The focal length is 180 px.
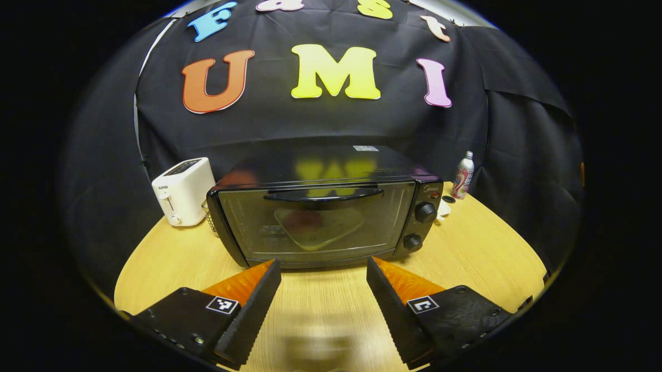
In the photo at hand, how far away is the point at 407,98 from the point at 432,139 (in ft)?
0.74

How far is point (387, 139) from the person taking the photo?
0.61 metres

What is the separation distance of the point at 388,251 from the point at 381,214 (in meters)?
0.09

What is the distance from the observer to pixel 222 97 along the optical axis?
45.4 centimetres

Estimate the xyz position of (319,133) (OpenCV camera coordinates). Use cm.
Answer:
(-3.7, -19.9, 57.0)

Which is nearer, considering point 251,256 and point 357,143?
point 251,256

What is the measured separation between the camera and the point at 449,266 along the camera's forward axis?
25.3 centimetres

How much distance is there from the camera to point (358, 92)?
21.27 inches

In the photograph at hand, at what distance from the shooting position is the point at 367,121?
58.0 centimetres

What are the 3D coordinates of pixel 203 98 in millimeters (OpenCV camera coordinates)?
(-448, -356, 434)

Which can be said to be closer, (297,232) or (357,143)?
(297,232)

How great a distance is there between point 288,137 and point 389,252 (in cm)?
48.6

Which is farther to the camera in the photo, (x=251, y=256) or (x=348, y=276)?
(x=348, y=276)

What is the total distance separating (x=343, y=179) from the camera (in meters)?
0.20

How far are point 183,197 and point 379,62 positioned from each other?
2.633 feet

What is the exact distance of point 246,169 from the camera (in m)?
0.25

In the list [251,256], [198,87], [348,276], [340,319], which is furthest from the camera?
[198,87]

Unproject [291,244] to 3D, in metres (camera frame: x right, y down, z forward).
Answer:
(-0.055, 0.093, 0.229)

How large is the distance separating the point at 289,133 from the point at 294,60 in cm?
31.3

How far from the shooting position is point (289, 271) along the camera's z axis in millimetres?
266

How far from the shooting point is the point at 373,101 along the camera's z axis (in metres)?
0.56

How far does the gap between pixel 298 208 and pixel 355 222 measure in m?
0.08

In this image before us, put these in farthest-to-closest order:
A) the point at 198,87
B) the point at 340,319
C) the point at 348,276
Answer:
the point at 198,87
the point at 348,276
the point at 340,319
